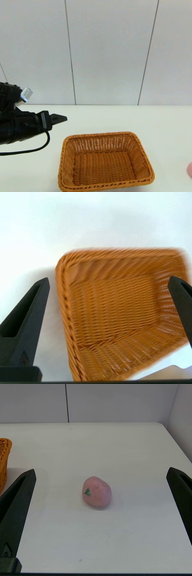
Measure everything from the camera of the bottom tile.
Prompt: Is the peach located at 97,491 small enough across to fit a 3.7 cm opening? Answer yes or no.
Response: no

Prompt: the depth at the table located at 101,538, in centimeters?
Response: about 27.6 cm

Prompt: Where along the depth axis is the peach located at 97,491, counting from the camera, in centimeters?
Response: about 30.7 cm

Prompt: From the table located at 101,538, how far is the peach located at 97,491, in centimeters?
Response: about 8.0 cm

